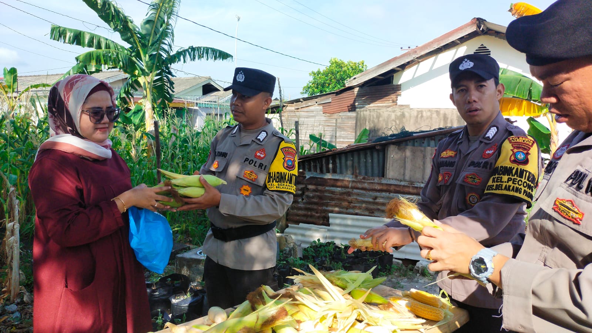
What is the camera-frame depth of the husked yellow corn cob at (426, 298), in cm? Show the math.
Opposite edges: (409, 292), (449, 305)
True size across the view ≈ 23.1 cm
Apparent size = √((449 − 409)² + (305 − 292)²) = 42 px
Focal length ≈ 370 px
Distance = focal length × true size / apparent size = 370 × 23.1 / 42 = 203.5 cm
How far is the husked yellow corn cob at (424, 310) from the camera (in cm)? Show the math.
Opposite edges: (408, 303), (444, 315)
True size across the view ≈ 19.6 cm
Apparent size = √((444 − 408)² + (315 − 303)²) = 38 px
Distance = focal length × true size / apparent size = 370 × 19.6 / 38 = 190.8 cm
